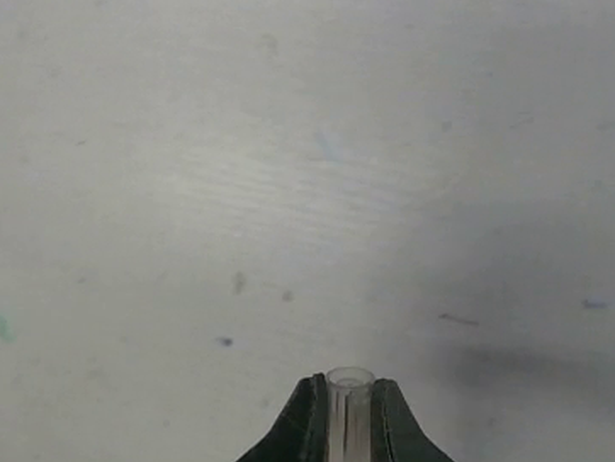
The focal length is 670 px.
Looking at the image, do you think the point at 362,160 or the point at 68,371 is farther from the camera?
the point at 68,371

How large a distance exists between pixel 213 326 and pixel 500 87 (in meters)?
0.11

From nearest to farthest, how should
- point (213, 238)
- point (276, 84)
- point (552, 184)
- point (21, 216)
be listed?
point (552, 184), point (276, 84), point (213, 238), point (21, 216)

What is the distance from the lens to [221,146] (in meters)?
0.18

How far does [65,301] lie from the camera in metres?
0.22

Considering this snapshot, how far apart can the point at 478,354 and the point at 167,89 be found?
0.11m

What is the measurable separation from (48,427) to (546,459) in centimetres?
17.8

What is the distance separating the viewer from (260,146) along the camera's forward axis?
0.578 feet

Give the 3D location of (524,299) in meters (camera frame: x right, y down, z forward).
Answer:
(0.052, 0.016, 0.157)

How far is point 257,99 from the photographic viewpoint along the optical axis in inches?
6.80

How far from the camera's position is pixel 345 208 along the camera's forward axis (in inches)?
6.72

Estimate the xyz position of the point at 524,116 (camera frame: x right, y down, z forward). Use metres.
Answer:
(0.048, -0.025, 0.146)

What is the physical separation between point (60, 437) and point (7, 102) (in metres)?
0.12

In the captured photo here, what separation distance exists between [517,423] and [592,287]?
4.2cm

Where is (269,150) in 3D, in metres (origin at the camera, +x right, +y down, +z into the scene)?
(-0.010, -0.021, 0.176)

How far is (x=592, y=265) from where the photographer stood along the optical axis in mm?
148

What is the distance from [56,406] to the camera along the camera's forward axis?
0.792 ft

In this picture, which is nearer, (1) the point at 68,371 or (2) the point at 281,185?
(2) the point at 281,185

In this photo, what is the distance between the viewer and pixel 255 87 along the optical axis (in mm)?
172

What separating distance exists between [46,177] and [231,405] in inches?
3.53

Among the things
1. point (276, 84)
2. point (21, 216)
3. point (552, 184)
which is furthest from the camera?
point (21, 216)

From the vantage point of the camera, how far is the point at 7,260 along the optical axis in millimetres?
229

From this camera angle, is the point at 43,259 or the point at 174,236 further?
the point at 43,259
